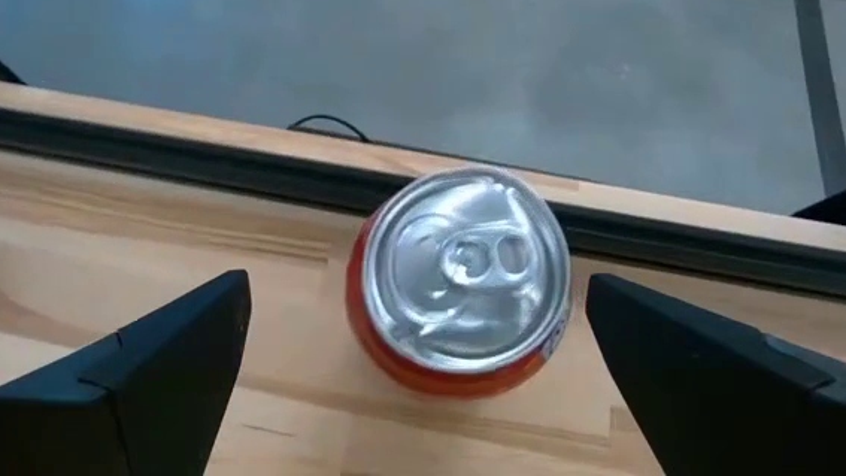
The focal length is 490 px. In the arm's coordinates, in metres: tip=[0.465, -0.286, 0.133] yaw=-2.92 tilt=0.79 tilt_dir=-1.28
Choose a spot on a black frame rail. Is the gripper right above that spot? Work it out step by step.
Black frame rail: at (755, 260)
Where the gripper would land: (430, 301)
Offset right in the image ≈ 0.167 m
Offset up in the image ≈ 0.048 m
Image right, in the arm's axes = (cos(yaw), sin(yaw)) = (cos(-2.92), sin(-2.92)) = (-0.976, -0.220)
Image up, in the arm's axes = (-sin(yaw), cos(yaw)) = (0.220, -0.976)
Move = offset right × image right + offset up × image up = 0.167 × (-0.976, -0.220) + 0.048 × (0.220, -0.976) = (-0.152, -0.084) m
Target = tip + move = (0.465, -0.286) + (-0.152, -0.084) = (0.313, -0.370) m
Distance to move = √((-0.152)² + (-0.084)²) = 0.174 m
Lined up (within 0.02 m)? 0.174 ≥ 0.02, so no
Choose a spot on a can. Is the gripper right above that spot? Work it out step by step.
Can: at (460, 264)
Where the gripper would land: (430, 301)
Offset right in the image ≈ 0.008 m
Offset up in the image ≈ 0.008 m
Image right, in the arm's axes = (cos(yaw), sin(yaw)) = (cos(-2.92), sin(-2.92)) = (-0.976, -0.220)
Image up, in the arm's axes = (-sin(yaw), cos(yaw)) = (0.220, -0.976)
Move = offset right × image right + offset up × image up = 0.008 × (-0.976, -0.220) + 0.008 × (0.220, -0.976) = (-0.006, -0.010) m
Target = tip + move = (0.465, -0.286) + (-0.006, -0.010) = (0.459, -0.296) m
Distance to move = √((-0.006)² + (-0.010)²) = 0.012 m
Lined up (within 0.02 m)? 0.012 < 0.02, so yes
